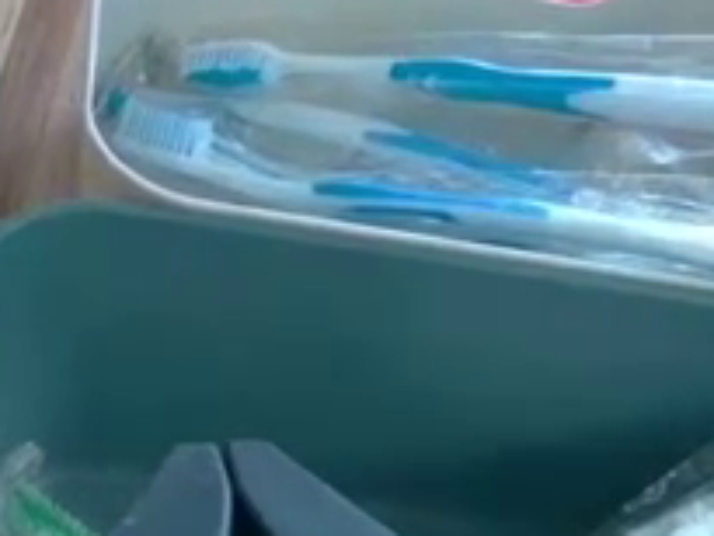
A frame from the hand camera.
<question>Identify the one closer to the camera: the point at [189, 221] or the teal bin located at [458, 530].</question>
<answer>the point at [189, 221]</answer>
